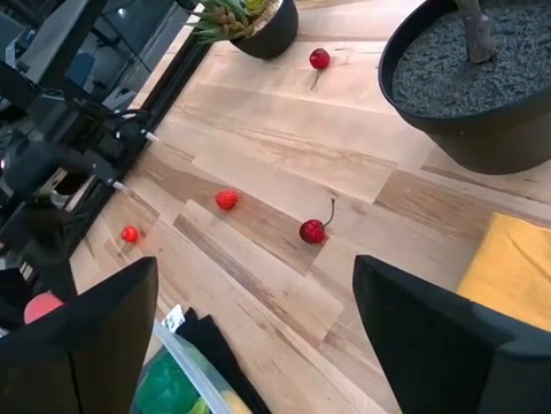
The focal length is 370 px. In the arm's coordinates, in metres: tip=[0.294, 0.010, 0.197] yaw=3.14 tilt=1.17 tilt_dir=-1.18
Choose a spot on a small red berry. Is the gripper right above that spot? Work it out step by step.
Small red berry: pixel (226, 197)
Going straight down, the gripper lands at: (463, 387)
Offset right in the image ≈ -0.171 m
Offset up in the image ≈ 0.226 m
Image right, in the arm's axes = (cos(yaw), sin(yaw)) = (cos(3.14), sin(3.14)) = (-1.000, 0.002)
Image up, in the arm's axes = (-sin(yaw), cos(yaw)) = (-0.002, -1.000)
Move = offset right · image right + offset up · image up = -0.171 · (-1.000, 0.002) + 0.226 · (-0.002, -1.000) = (0.171, -0.226) m
Target = tip + move = (0.294, 0.010) + (0.171, -0.226) = (0.465, -0.216) m
Length of the move = √(0.171² + (-0.226)²) = 0.283 m
Lined up (within 0.02 m)? 0.283 ≥ 0.02, so no
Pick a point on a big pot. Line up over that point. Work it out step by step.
Big pot: pixel (499, 142)
Going straight down, the gripper lands at: (463, 387)
Offset right in the image ≈ 0.078 m
Offset up in the image ≈ 0.116 m
Image right, in the arm's axes = (cos(yaw), sin(yaw)) = (cos(3.14), sin(3.14)) = (-1.000, 0.002)
Image up, in the arm's axes = (-sin(yaw), cos(yaw)) = (-0.002, -1.000)
Move = offset right · image right + offset up · image up = 0.078 · (-1.000, 0.002) + 0.116 · (-0.002, -1.000) = (-0.078, -0.116) m
Target = tip + move = (0.294, 0.010) + (-0.078, -0.116) = (0.216, -0.106) m
Length of the move = √((-0.078)² + (-0.116)²) = 0.140 m
Lined up to begin with (within 0.02 m)? 0.140 ≥ 0.02, so no
